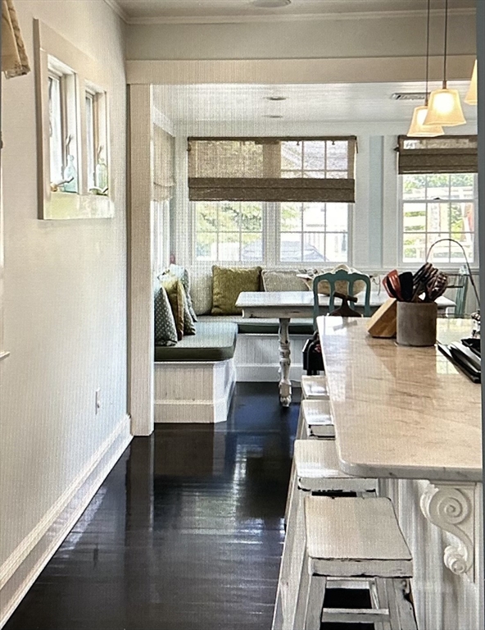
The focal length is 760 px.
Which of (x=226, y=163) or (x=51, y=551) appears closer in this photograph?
(x=51, y=551)

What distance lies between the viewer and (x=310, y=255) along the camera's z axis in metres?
7.10

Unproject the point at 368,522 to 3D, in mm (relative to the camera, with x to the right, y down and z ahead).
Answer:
(286, 472, 1736)

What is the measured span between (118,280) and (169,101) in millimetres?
1236

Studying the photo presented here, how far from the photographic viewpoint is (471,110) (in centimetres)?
672

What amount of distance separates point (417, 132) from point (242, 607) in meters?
2.30

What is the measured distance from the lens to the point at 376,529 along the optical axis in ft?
5.58

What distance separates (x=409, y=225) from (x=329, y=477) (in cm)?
564

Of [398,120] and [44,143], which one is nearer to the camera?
[44,143]

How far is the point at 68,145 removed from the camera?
3121mm

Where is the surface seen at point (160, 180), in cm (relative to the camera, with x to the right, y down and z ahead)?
(-53, -87, 491)

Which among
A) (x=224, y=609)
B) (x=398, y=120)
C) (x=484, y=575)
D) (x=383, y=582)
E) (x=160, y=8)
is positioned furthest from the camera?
(x=398, y=120)

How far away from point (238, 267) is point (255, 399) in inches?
52.5

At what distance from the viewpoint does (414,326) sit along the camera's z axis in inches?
101

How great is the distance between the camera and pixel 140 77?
14.3 feet

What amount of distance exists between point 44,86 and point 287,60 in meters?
1.86

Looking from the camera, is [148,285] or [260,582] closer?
[260,582]

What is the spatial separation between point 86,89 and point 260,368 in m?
3.25

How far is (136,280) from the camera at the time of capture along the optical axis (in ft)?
14.8

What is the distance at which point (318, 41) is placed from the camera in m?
4.20

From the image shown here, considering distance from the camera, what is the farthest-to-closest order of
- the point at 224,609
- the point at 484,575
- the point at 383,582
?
the point at 224,609, the point at 383,582, the point at 484,575

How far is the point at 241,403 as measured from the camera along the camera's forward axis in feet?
18.2

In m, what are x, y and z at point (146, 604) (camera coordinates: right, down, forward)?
(-0.32, 0.96, 2.53)
